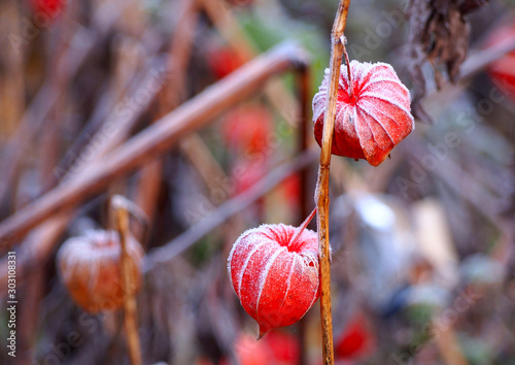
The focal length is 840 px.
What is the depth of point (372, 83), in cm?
36.5
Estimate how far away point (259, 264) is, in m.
0.360
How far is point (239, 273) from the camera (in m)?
0.364
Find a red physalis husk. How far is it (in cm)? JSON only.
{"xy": [275, 273], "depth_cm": 35.9}
